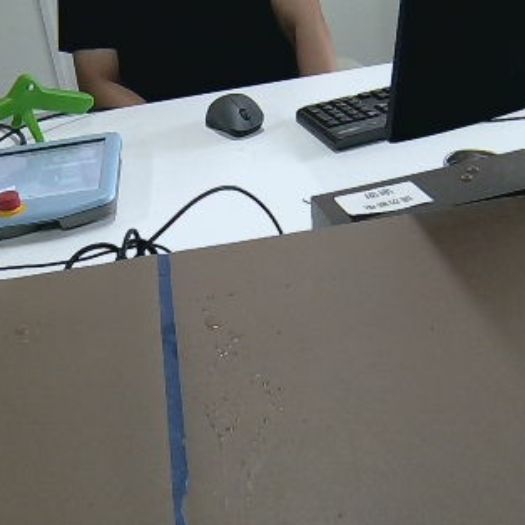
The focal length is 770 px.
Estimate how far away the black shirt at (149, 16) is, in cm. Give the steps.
True size: about 42.2 cm
Endpoints: (59, 16), (275, 16)
Size in pixels = 275 - 59 = 216 px
Depth = focal length * true size / size in pixels = 770 * 42.2 / 216 = 150.4 cm
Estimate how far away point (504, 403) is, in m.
0.445
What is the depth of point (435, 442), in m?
0.428
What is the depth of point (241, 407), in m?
0.474
